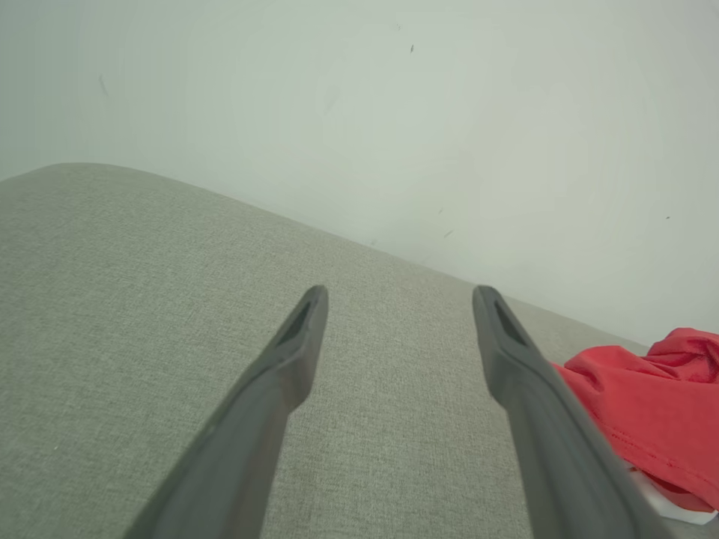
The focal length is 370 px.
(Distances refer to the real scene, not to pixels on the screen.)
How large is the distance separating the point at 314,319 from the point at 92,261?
0.866 ft

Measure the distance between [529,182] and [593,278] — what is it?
0.833ft

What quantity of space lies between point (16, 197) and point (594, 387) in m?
0.509

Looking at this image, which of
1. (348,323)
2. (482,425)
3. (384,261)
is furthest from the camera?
(384,261)

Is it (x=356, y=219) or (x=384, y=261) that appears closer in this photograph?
(x=384, y=261)

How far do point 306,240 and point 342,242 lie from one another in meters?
0.050

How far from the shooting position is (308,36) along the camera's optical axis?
1.670 feet

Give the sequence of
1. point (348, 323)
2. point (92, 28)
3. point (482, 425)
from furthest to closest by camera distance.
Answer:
point (92, 28)
point (348, 323)
point (482, 425)

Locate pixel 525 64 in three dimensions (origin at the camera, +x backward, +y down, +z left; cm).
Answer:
(-51.3, -30.4, -24.5)

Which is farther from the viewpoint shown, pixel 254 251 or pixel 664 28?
pixel 664 28

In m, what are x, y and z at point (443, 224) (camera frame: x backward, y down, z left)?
(-0.639, -0.078, -0.148)

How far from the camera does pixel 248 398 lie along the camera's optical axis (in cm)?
7.5

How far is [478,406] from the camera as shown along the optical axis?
28.3cm

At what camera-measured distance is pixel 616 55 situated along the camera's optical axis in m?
0.502

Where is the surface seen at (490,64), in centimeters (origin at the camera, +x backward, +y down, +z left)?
(-51.5, -30.0, -19.1)

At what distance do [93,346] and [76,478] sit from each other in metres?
0.077

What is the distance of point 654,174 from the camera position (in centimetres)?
58.5

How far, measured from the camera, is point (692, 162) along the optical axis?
1.880 feet

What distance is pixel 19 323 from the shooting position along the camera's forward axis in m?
0.227

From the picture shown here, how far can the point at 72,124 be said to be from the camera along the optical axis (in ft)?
1.898

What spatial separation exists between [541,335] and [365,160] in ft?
1.197

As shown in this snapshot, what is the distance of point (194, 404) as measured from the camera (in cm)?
21.8

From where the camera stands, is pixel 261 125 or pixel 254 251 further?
pixel 261 125
